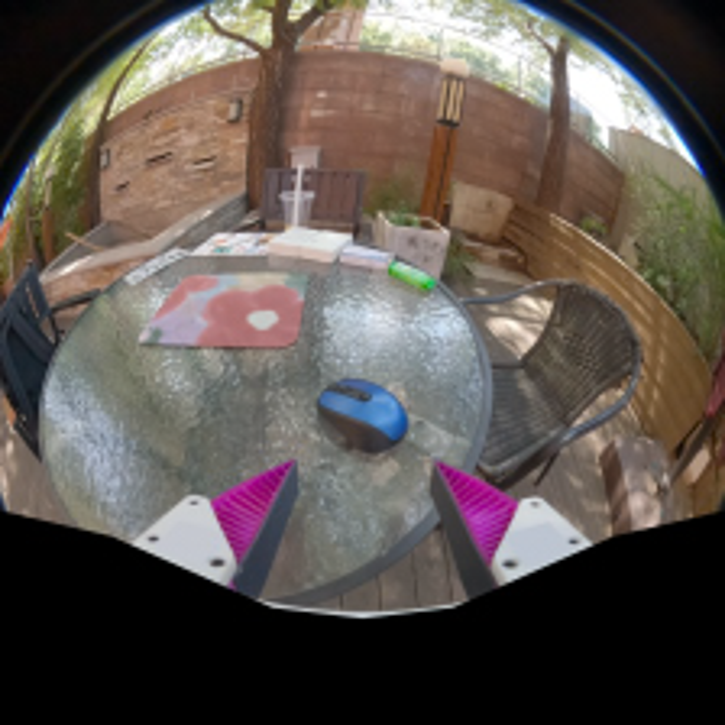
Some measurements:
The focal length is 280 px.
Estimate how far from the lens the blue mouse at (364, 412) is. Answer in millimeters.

255 millimeters

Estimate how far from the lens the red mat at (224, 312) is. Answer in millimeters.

389 millimeters

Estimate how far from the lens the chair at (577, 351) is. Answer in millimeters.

716 millimeters

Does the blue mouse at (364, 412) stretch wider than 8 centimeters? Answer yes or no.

no

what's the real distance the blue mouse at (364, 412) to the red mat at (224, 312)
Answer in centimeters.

27.7 centimeters

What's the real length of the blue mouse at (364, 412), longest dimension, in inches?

3.4 inches

